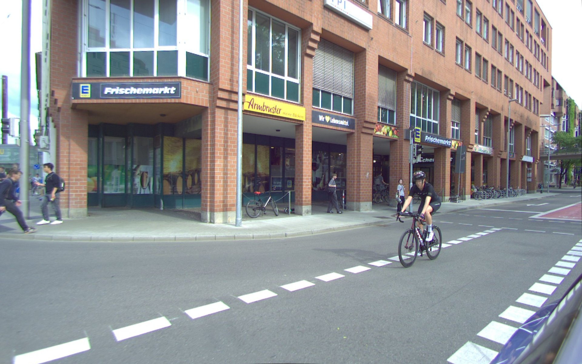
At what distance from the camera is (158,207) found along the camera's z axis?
41.8 ft

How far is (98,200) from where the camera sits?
44.2 feet

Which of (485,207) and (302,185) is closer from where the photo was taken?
(302,185)

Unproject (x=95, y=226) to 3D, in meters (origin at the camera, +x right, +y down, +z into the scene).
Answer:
(-5.50, 1.33, 8.62)

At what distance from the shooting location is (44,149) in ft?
48.3

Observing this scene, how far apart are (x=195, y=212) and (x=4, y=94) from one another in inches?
1601

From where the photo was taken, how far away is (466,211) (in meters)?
15.4

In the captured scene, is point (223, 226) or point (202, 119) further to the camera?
point (202, 119)

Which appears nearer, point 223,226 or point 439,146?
point 223,226

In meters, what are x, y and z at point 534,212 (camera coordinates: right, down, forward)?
(12.13, 1.62, 14.74)

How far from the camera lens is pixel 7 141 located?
36615 millimetres

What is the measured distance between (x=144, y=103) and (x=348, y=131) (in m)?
9.07

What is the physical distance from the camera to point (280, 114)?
37.2ft

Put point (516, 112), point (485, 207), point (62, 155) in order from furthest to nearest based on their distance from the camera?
point (516, 112) > point (485, 207) > point (62, 155)

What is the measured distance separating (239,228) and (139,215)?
4.43 meters

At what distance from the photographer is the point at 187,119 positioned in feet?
37.8

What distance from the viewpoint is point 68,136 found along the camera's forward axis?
10.1 m

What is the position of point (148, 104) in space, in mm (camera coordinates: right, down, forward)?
(-4395, -2238, 9518)

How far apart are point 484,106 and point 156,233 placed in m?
27.6

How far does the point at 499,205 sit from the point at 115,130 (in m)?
21.8

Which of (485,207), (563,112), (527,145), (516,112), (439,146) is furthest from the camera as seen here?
(563,112)

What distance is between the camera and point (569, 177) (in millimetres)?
66895

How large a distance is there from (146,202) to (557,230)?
49.0 ft
